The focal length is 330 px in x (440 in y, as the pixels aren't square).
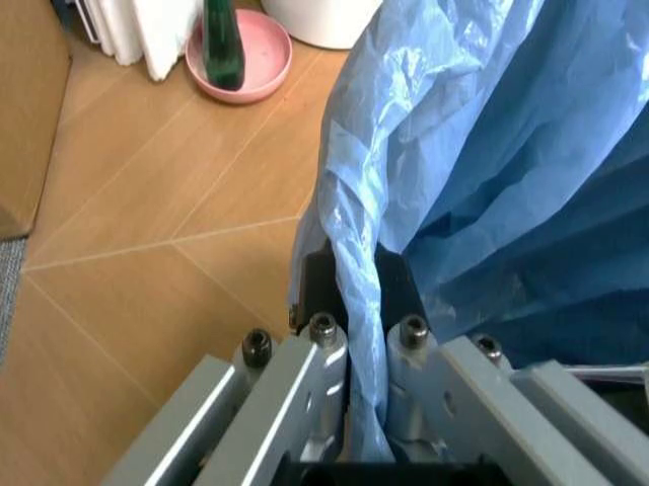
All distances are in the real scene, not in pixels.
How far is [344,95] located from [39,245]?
55.4 centimetres

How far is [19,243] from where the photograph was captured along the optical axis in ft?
1.522

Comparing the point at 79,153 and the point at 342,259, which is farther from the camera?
the point at 79,153

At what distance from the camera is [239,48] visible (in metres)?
0.605

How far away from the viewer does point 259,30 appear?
694mm

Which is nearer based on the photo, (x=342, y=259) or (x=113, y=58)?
(x=342, y=259)

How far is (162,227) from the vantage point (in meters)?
0.502

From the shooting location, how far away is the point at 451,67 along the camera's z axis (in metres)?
0.107

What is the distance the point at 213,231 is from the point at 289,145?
0.611 ft

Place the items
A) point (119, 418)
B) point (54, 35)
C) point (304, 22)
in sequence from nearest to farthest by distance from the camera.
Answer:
1. point (119, 418)
2. point (54, 35)
3. point (304, 22)

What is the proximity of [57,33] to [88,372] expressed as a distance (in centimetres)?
46.5

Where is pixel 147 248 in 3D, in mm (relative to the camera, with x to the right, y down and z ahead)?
(-261, 5, 486)

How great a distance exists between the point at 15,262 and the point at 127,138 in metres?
0.213

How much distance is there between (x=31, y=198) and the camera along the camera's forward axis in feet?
1.546

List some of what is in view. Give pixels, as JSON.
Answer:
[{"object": "light-blue bag liner", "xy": [466, 172]}]

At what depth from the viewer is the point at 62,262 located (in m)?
0.461

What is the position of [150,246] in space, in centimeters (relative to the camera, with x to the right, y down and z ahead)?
(-25.7, 0.3, 48.7)

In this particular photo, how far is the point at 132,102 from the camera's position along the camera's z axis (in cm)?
59.8
